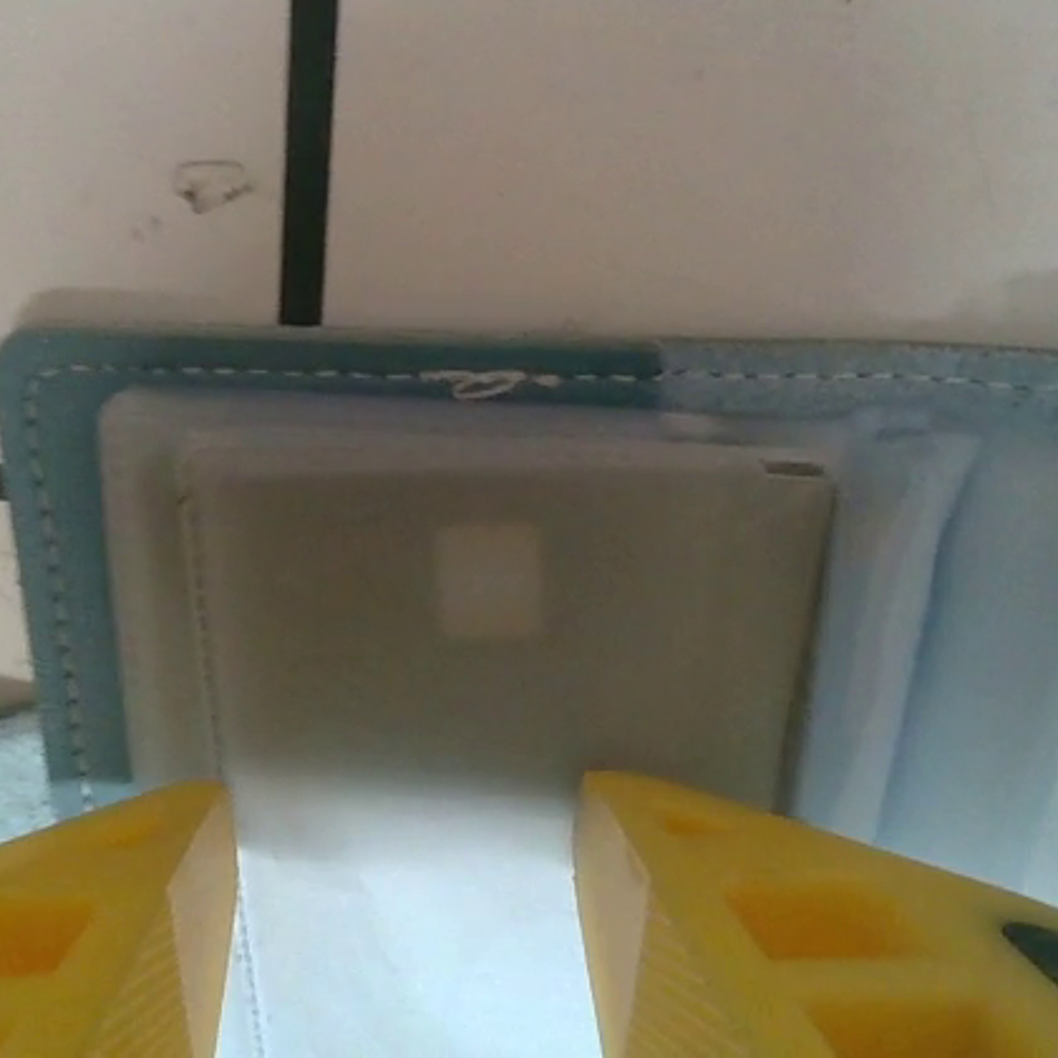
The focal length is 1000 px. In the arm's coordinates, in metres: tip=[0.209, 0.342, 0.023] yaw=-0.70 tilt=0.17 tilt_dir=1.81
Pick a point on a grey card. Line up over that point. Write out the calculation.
Grey card: at (497, 603)
Where the gripper would land: (408, 804)
Error right in the picture ≈ 0.008 m
Error up in the picture ≈ 0.023 m
Picture right, in the arm's axes = (cos(yaw), sin(yaw)) = (cos(-0.70), sin(-0.70)) = (0.765, -0.644)
Picture up, in the arm's axes = (-sin(yaw), cos(yaw)) = (0.644, 0.765)
Move = error right × picture right + error up × picture up = 0.008 × (0.765, -0.644) + 0.023 × (0.644, 0.765) = (0.021, 0.012) m
Goal = tip + move = (0.209, 0.342) + (0.021, 0.012) = (0.230, 0.354) m
Length of the move = √(0.021² + 0.012²) = 0.024 m
Lined up already (within 0.02 m)? 0.024 ≥ 0.02, so no
